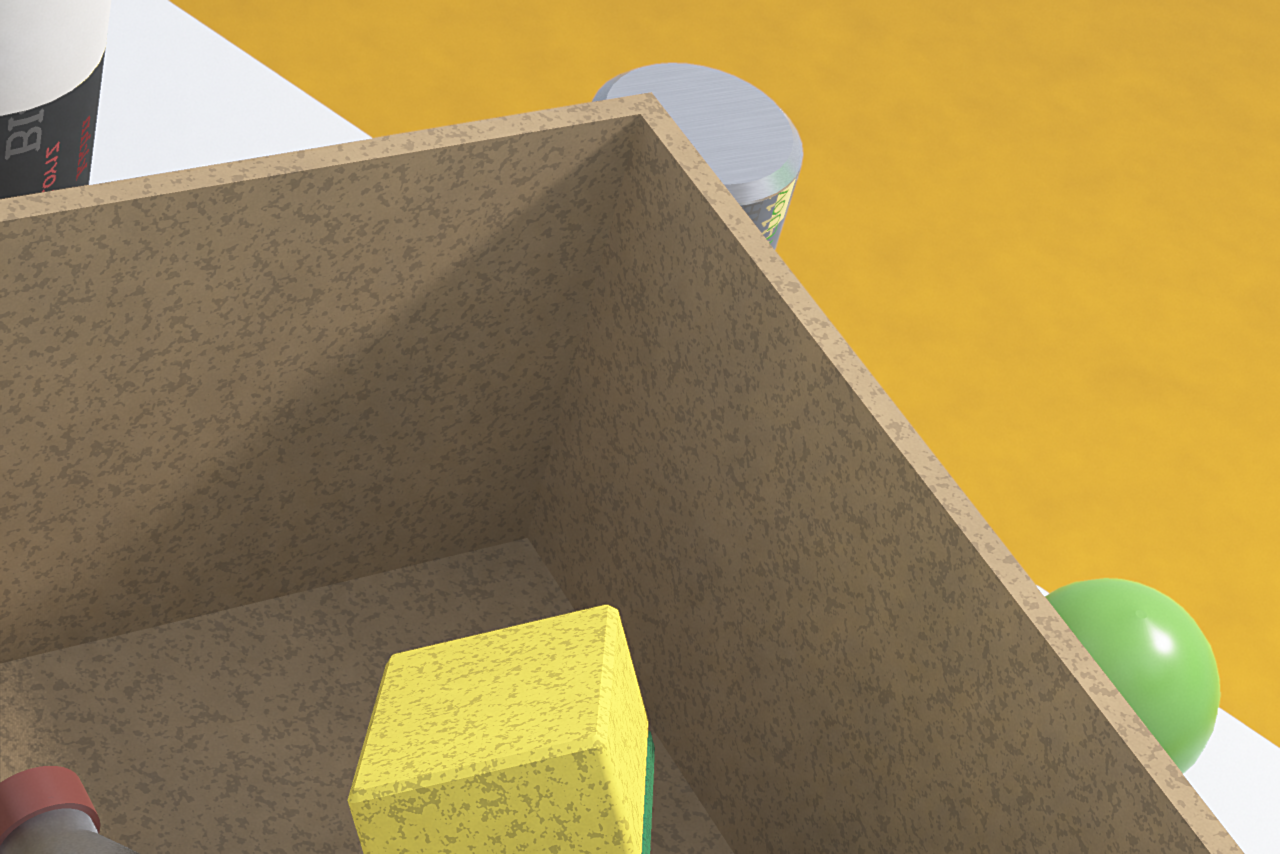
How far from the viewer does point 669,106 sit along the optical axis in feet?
3.13

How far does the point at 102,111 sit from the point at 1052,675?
0.47 m

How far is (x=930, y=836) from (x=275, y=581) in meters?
0.23

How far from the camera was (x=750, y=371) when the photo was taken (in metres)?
0.84

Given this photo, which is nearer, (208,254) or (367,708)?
(208,254)

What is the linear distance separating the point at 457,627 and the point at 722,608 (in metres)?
0.10

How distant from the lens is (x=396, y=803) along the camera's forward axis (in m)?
0.70

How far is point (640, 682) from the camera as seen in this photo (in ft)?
3.06

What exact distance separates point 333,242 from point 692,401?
0.11 metres

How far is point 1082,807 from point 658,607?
195mm

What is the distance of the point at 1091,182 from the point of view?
106.31 inches

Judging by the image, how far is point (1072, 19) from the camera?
2.88m

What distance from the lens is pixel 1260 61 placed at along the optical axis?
2.89 m

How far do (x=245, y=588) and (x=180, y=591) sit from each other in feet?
0.07

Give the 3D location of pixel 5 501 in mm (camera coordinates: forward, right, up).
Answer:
(851, -170, -20)

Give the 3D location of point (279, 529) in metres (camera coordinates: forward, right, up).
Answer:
(0.916, -0.104, -0.030)

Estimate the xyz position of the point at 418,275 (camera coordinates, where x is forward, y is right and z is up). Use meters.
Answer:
(0.869, -0.061, 0.042)

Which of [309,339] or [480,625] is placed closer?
[309,339]

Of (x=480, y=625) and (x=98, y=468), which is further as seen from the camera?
(x=480, y=625)

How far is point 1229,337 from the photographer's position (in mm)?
2583

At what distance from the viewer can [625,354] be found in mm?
901
